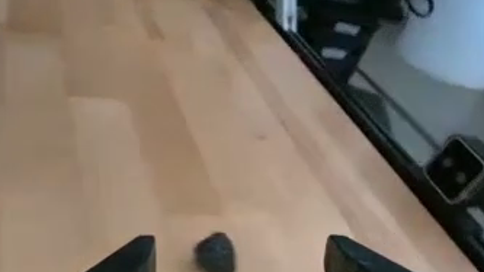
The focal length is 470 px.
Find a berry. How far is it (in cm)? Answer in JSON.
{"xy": [217, 256], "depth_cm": 26.8}
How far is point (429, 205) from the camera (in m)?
0.396
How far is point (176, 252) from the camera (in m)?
0.279
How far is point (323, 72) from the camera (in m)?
0.547
